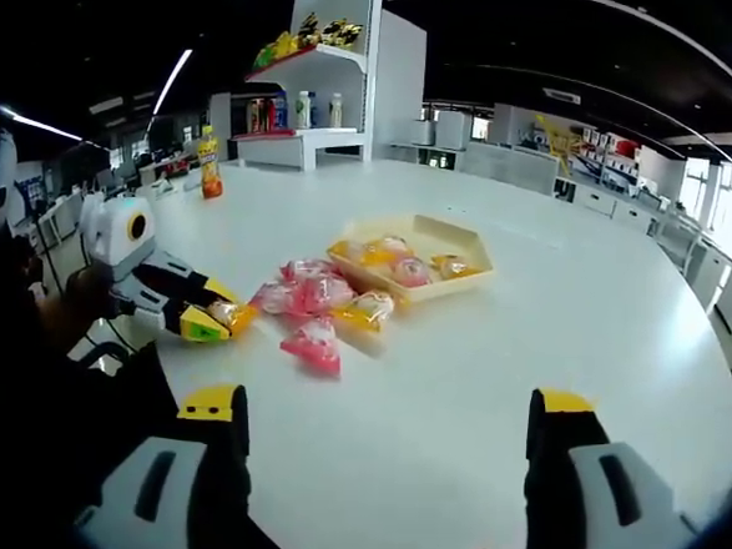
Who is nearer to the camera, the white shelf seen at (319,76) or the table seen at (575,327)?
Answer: the table
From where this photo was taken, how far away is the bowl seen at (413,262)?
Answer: 28.8cm
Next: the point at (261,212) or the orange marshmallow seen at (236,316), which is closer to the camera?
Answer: the orange marshmallow seen at (236,316)
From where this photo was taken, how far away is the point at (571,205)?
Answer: 76.1cm
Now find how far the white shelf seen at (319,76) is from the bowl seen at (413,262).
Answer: 125.0cm
